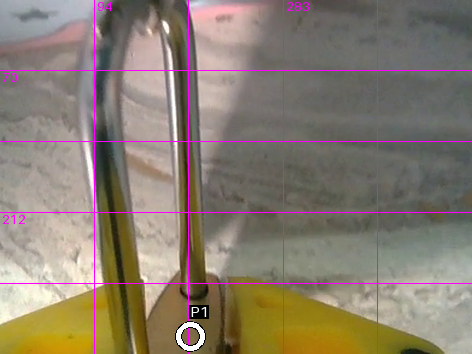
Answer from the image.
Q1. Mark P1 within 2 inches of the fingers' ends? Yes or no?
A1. yes

